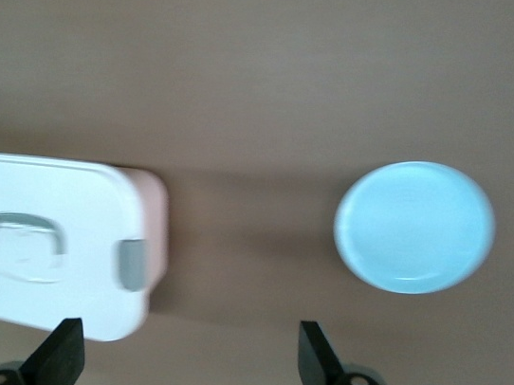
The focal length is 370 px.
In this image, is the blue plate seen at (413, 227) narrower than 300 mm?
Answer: yep
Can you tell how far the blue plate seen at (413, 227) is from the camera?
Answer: 49.8 cm
